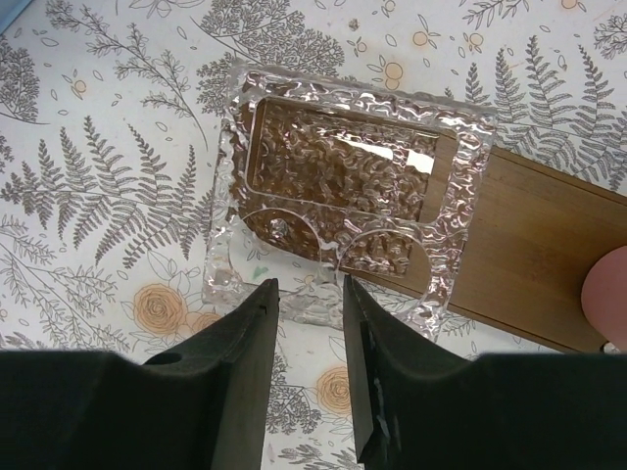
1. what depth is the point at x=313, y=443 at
The camera sees the point at x=313, y=443 at a depth of 295 mm.
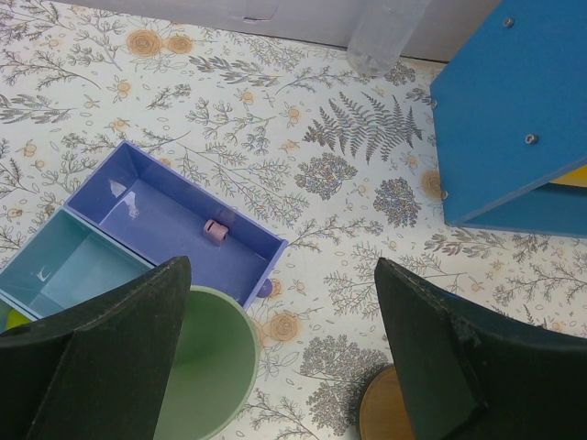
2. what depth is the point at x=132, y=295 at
The camera sees the point at x=132, y=295 at a depth of 99 mm.
